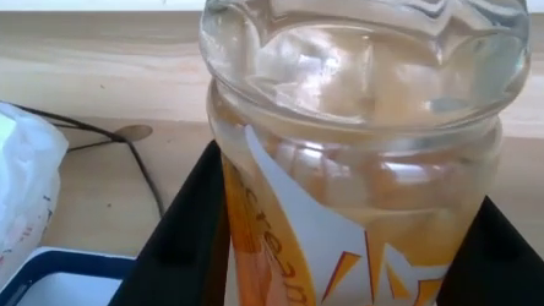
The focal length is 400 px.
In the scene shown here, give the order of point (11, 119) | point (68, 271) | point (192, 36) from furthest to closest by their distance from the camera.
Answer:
point (192, 36) → point (11, 119) → point (68, 271)

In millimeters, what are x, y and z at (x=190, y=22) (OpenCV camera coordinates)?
(-90, -145, 455)

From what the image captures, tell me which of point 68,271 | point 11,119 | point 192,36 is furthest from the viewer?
point 192,36

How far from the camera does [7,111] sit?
0.387m

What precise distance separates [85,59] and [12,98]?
0.449ft

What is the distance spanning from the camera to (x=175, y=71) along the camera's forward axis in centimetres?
49.3

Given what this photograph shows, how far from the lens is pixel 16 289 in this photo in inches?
8.40

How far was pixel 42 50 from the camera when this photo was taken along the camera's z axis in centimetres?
51.8

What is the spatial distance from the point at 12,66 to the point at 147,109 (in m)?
0.183

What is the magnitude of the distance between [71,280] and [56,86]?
401 mm

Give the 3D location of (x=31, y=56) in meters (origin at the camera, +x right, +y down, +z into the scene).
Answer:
(-0.303, -0.121, 0.526)

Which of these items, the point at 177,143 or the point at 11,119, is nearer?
the point at 11,119

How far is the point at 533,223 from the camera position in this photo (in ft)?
1.048

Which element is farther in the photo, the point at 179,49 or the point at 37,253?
the point at 179,49

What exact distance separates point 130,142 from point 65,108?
0.465 ft

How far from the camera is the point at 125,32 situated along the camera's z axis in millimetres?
480

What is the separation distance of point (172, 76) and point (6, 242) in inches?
10.59

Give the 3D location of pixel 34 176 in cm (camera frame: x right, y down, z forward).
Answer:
(-18.5, 1.9, 32.5)

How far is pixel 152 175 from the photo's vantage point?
0.422m

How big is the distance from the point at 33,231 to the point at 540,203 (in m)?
0.415

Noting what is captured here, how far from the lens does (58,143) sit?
35.7 cm

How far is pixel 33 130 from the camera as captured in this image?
364 mm

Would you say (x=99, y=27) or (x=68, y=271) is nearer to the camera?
(x=68, y=271)
